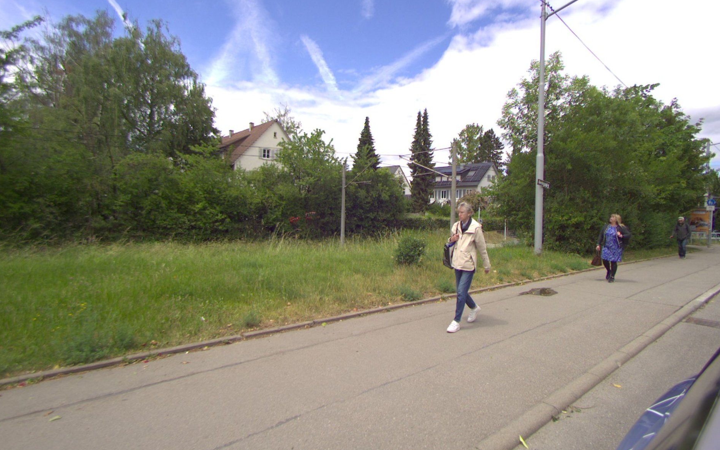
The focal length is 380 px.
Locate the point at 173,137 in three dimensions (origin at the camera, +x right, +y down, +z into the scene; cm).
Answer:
(-1669, -748, 3354)

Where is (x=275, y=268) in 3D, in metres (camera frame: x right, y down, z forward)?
(-1.63, 0.81, 7.26)

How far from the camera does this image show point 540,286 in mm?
8475

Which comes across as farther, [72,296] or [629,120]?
[629,120]

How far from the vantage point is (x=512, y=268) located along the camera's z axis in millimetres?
9472

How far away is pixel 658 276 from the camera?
415 inches

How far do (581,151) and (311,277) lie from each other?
1101 centimetres

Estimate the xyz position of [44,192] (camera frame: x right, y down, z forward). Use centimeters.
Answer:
(-2003, -201, 2374)

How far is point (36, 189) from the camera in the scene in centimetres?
2297

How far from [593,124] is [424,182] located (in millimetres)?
38543

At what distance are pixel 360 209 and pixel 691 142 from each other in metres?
22.6

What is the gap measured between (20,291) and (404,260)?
6.95 metres

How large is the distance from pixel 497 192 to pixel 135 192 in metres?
22.6

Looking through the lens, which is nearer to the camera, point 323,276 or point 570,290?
point 323,276

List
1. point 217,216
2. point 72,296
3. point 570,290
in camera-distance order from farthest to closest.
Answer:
point 217,216 > point 570,290 > point 72,296

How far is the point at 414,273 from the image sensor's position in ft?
25.7

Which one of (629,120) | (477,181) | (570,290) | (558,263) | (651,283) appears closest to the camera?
(570,290)

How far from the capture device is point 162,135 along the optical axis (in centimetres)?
3169

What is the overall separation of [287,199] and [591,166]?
2184 cm

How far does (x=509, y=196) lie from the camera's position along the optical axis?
20.0m

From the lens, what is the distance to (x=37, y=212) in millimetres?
22499

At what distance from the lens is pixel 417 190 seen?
5326 cm

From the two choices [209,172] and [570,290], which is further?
[209,172]
